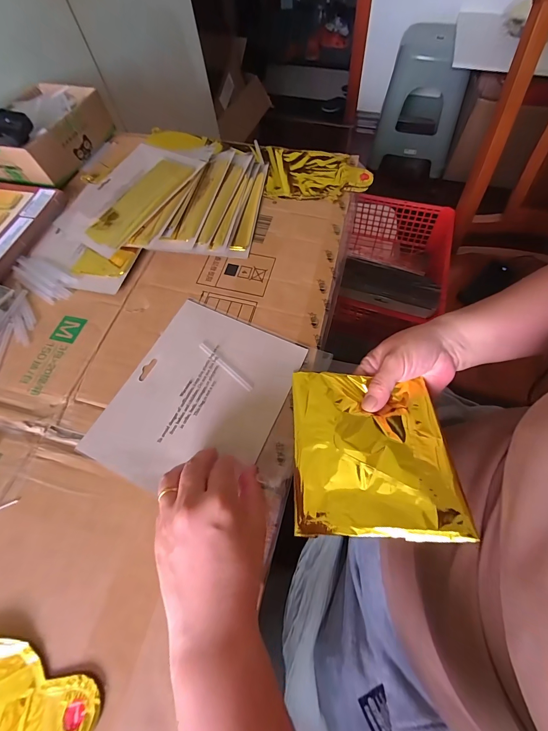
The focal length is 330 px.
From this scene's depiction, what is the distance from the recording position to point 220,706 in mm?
207

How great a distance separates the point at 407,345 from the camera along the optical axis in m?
0.32

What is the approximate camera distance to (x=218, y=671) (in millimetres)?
215

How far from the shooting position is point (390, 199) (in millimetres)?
805

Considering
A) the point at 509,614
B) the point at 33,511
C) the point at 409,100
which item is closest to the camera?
the point at 509,614

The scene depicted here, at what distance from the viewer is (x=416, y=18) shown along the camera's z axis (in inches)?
54.32

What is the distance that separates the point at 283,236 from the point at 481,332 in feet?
0.90

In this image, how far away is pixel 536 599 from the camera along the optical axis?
0.619 feet

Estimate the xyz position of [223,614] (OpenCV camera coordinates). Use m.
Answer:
(-0.030, 0.146, 0.229)

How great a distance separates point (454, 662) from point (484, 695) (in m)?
0.03

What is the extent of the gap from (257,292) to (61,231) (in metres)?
0.32

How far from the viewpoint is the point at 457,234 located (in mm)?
816

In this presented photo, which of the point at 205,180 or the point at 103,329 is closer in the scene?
the point at 103,329

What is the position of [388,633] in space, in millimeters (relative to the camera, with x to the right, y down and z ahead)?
(118, 262, 377)

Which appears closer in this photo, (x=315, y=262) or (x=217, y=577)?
(x=217, y=577)

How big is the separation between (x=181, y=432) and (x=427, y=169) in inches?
77.03

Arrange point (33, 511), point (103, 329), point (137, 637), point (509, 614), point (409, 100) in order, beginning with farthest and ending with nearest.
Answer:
point (409, 100), point (103, 329), point (33, 511), point (137, 637), point (509, 614)

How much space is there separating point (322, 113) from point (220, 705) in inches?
95.40

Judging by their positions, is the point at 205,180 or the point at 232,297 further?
the point at 205,180

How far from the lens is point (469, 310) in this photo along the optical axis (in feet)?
1.07

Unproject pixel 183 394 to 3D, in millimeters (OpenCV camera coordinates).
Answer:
(-95, 22, 362)

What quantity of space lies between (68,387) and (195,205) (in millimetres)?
280

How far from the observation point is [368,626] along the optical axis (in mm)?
400
